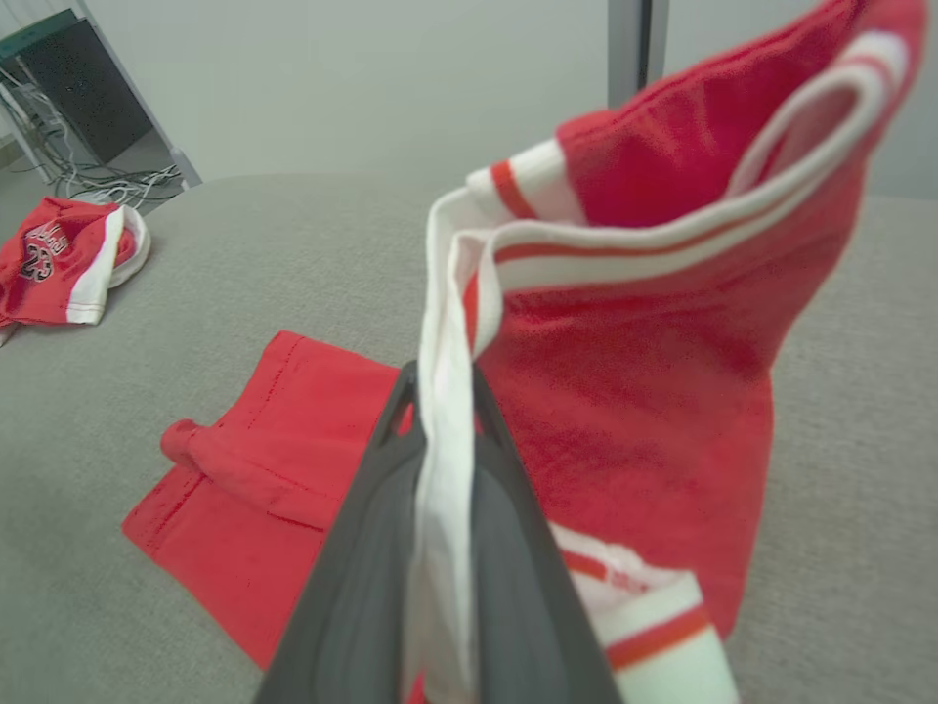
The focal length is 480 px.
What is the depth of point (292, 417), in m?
0.258
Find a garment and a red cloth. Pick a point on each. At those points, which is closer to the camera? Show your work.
Garment: at (77, 247), depth ≈ 41.5 cm
Red cloth: at (264, 480), depth ≈ 22.9 cm
Comparison: 22.9 < 41.5
Closer: red cloth
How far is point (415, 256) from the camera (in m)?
0.335
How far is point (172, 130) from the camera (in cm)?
103.1
